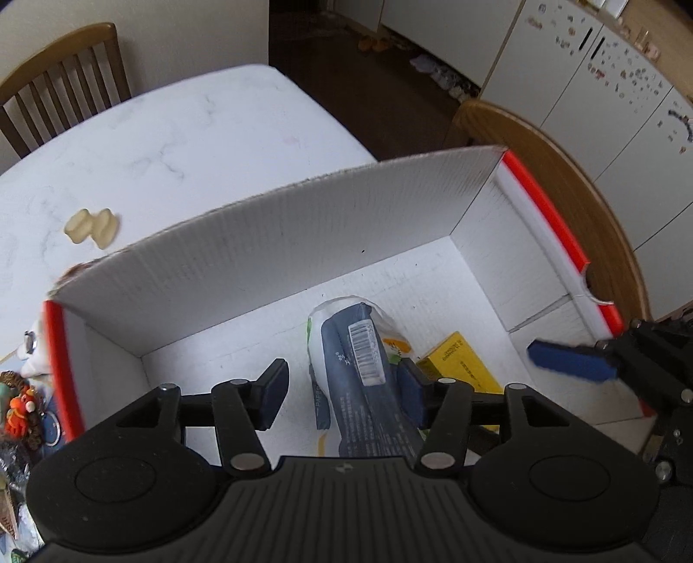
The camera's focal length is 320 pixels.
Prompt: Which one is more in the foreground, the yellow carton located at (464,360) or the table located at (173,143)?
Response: The closer one is the yellow carton.

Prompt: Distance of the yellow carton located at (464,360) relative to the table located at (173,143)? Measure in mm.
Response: I get 344mm.

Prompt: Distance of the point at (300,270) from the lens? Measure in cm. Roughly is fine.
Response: The camera is 21cm from the point at (300,270).

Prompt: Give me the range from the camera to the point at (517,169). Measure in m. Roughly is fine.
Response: About 0.18m from the camera.

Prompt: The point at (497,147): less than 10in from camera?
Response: yes

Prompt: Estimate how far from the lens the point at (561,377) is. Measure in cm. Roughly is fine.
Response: 20cm, roughly.

